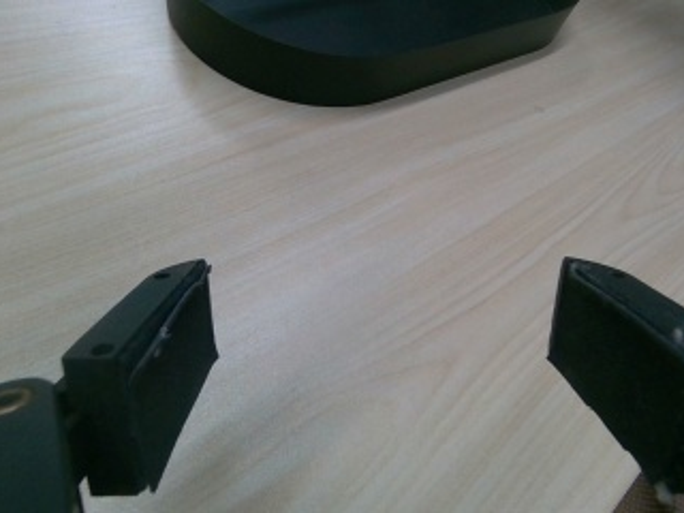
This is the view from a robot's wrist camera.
How far does the camera sit from the spot at pixel (112, 319)? Answer in metres.
Answer: 0.072 m
The spot at pixel (340, 366) — depth? Answer in metres.
Answer: 0.161 m
For this image, determine the depth of the spot at pixel (437, 56). Answer in metres.
Answer: 0.243 m
Quick one: depth of the spot at pixel (409, 206)? Answer in metres.
Answer: 0.209 m
Of the spot at pixel (283, 187) and the spot at pixel (261, 437), which sits deeper in the scene?
Answer: The spot at pixel (283, 187)
Find the depth of the spot at pixel (274, 471). Answer in metres.
Answer: 0.138 m
